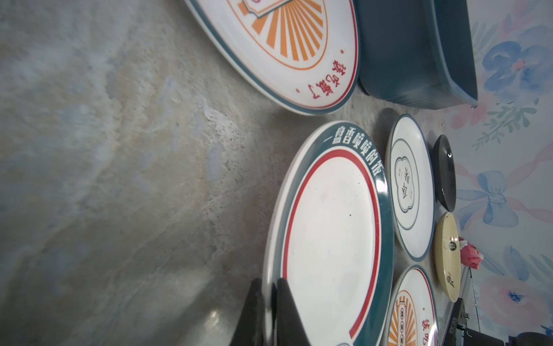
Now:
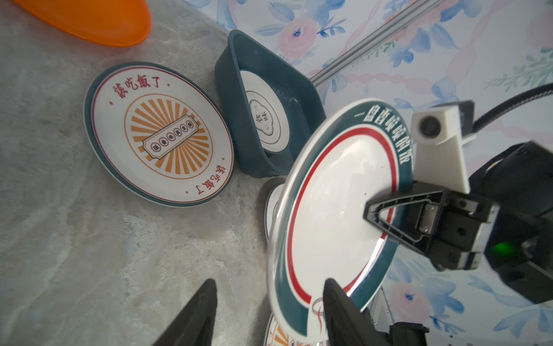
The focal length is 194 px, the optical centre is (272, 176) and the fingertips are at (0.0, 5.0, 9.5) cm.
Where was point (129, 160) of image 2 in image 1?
[218, 5]
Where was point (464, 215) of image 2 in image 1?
out of view
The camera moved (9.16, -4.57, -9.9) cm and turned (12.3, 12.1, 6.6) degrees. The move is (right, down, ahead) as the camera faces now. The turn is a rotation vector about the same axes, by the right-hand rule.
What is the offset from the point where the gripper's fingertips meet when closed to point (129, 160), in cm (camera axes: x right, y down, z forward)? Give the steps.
Match in image 1: (218, 5)
Lens distortion: small
With the camera's turn undone = (218, 5) rotated by (-12.3, -12.1, -6.6) degrees = (166, 66)
Disparity in y = 66 - 160 = -94 px
Pixels from centre = 66 - 176 = -110 px
Depth = (focal length * move down - pixels from centre * move ahead) / disparity = (194 * (-4.57) - (-110) * (-9.9)) / (-94) = (-886.58 - 1089) / (-94) = -1975.58 / (-94) = 21.0 cm
Right of the camera = (x - centre x) * depth / focal length = (129 - 272) * 21.0 / 194 = -15.5 cm
Down from the camera = (y - centre y) * depth / focal length = (160 - 176) * 21.0 / 194 = -1.7 cm
Offset = (right, down, depth) - fingertips = (-15.5, -1.7, 21.0) - (0.0, 5.0, 9.5) = (-15.5, -6.7, 11.5) cm
Would the fingertips close on that exact spot? no
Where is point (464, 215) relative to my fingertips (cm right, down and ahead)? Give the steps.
Match in image 1: out of view, so can't triangulate
Depth ~ 18.0 cm
Right of the camera ~ 17.9 cm
Down from the camera ~ 3.4 cm
Offset = (right, down, depth) - fingertips = (17.9, 3.4, 18.0) - (0.0, 5.0, 9.5) = (17.9, -1.6, 8.5) cm
Would the fingertips close on that exact spot? no
